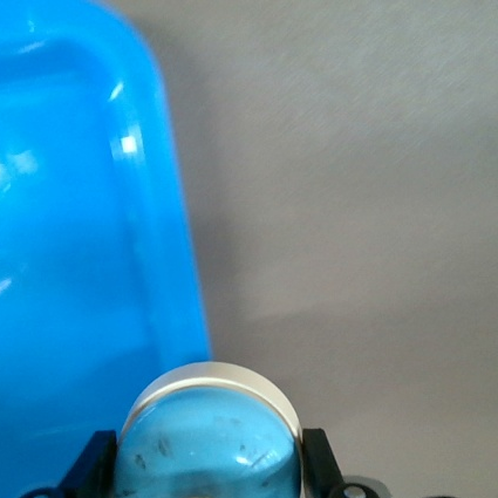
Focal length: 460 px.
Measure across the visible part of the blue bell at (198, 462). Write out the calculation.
Real span: about 5.6 cm
Endpoints: (115, 462), (302, 462)
Span in the image = 302 - 115 = 187 px
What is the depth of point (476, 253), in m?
0.214
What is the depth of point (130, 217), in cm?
19.2
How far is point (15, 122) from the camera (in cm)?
18.2
